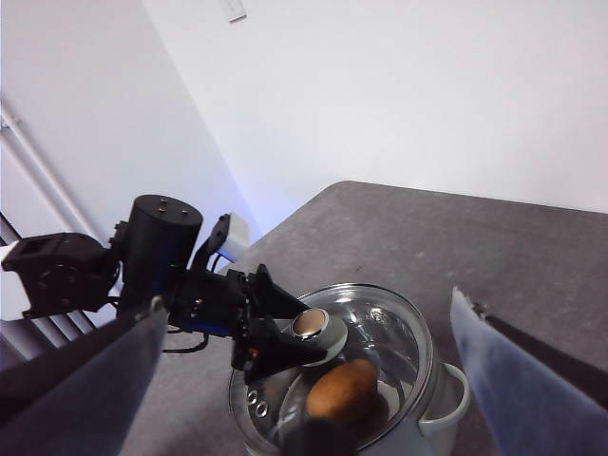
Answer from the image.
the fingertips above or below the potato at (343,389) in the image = above
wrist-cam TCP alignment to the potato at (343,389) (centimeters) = 3.7 right, then 27.4 down
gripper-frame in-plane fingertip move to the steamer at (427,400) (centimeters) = 10.9 right, then 22.3 down
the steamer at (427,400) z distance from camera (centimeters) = 40.0
